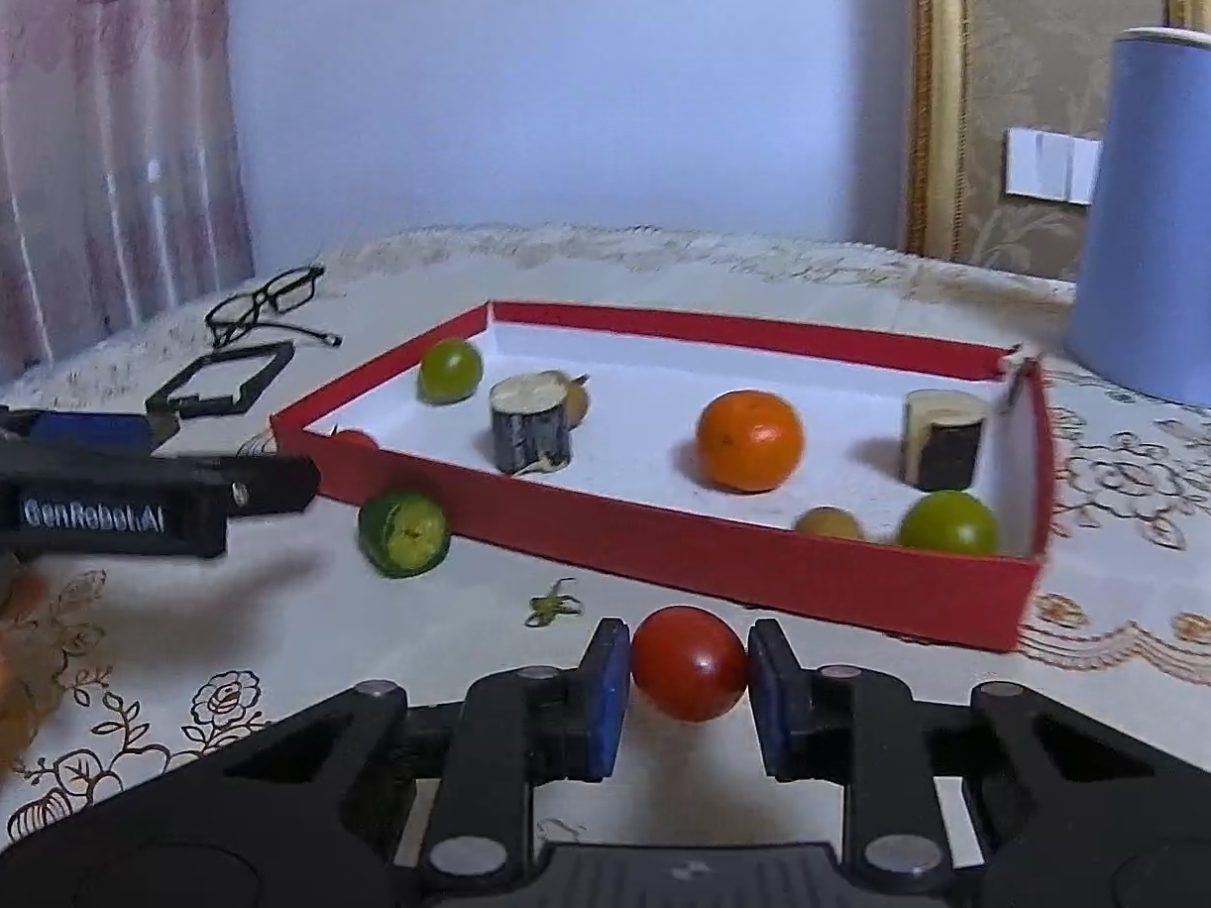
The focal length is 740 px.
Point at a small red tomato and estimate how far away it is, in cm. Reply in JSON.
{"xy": [687, 656], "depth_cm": 13.0}
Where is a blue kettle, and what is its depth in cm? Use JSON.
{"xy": [1193, 267], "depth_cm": 35.4}
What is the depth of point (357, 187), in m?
1.162
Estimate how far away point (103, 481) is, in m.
0.121
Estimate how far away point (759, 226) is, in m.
1.056
